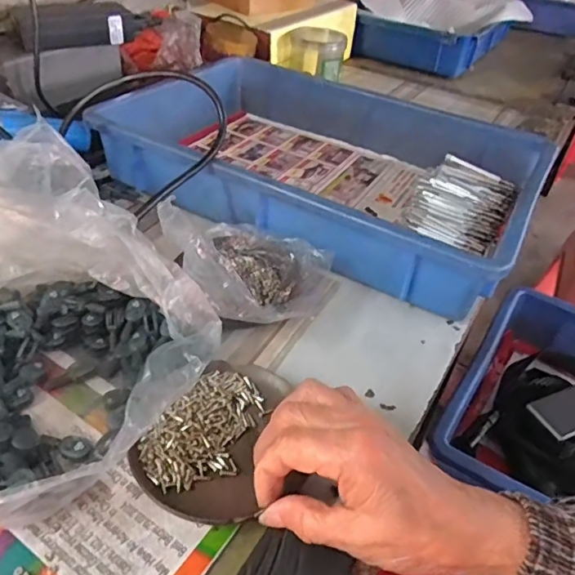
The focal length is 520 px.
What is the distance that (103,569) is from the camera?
0.27m

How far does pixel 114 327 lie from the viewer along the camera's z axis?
1.284 ft

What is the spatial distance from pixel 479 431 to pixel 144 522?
0.36 m

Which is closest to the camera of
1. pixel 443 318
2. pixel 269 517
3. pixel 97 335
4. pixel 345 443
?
pixel 345 443

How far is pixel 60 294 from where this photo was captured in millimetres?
397

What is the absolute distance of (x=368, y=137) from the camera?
0.68 metres

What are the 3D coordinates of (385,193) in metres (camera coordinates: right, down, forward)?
(0.115, -0.110, 0.608)

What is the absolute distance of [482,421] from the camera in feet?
1.75

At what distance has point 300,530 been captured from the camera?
10.52 inches

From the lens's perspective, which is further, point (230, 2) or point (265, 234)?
point (230, 2)

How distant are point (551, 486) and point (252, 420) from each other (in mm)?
324

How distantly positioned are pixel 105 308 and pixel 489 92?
84.9 centimetres

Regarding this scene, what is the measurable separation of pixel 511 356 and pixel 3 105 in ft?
2.14

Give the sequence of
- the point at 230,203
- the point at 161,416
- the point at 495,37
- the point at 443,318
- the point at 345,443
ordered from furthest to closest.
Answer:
the point at 495,37 > the point at 230,203 > the point at 443,318 > the point at 161,416 > the point at 345,443

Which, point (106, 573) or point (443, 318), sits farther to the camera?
point (443, 318)

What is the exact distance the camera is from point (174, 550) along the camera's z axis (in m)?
0.28

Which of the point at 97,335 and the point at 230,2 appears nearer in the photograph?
the point at 97,335

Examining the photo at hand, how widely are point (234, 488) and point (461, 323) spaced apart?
248mm

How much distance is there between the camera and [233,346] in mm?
410

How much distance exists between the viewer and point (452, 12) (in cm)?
104.5

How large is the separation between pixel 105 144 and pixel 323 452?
42.3 cm

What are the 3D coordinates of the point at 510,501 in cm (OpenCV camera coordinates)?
(12.1, 11.5, 28.0)

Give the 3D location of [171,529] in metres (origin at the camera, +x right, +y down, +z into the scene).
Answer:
(-0.066, 0.137, 0.292)
